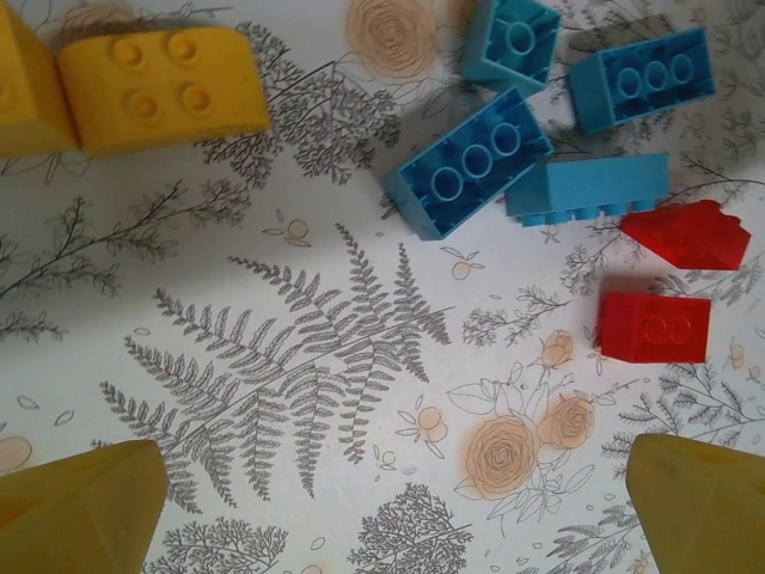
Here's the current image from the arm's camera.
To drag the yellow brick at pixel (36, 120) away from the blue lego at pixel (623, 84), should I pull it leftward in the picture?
Yes
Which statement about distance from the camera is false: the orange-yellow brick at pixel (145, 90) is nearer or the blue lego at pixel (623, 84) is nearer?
The blue lego is nearer
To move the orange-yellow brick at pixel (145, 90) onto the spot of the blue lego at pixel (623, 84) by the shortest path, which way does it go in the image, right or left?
Right
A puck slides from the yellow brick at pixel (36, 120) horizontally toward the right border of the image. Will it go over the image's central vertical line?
Yes
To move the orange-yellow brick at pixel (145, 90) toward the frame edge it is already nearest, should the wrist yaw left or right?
Right
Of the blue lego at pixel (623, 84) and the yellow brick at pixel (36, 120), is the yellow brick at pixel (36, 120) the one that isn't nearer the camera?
No
